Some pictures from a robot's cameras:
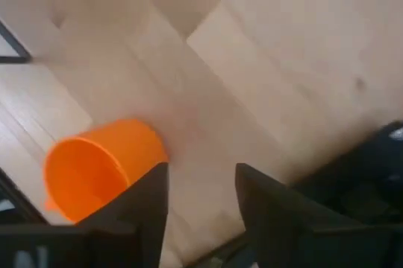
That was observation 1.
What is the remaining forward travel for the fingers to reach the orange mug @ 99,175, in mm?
139 mm
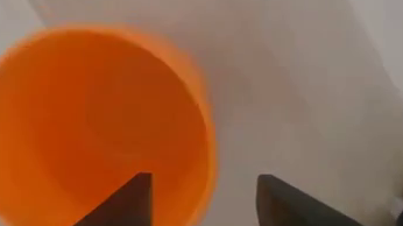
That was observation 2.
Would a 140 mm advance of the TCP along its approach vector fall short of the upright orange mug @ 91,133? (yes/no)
No
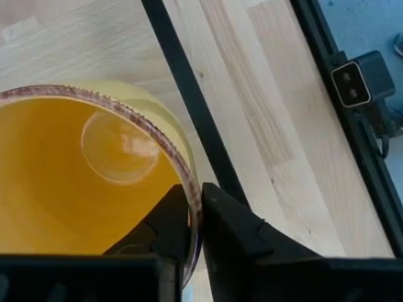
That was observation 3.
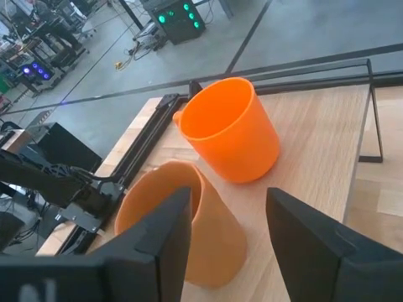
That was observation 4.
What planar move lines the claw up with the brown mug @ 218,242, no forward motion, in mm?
Left 2 mm / down 89 mm
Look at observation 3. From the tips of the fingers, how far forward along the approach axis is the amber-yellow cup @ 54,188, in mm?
32 mm
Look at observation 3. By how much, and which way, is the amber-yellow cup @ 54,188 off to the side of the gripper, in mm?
Left 65 mm
